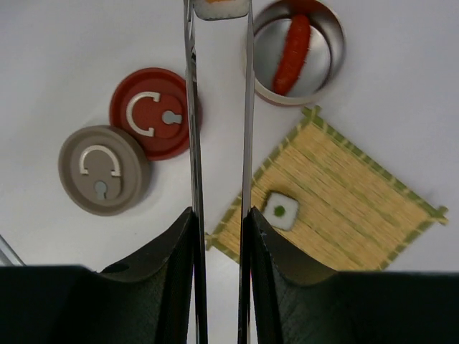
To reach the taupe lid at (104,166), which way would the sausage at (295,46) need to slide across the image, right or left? Left.
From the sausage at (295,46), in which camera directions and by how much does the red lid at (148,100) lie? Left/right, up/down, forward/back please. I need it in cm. Left: 17.6 centimetres, then down: 5.3 centimetres, then forward: 3.2 centimetres.
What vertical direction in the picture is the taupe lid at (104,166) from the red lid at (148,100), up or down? Down.
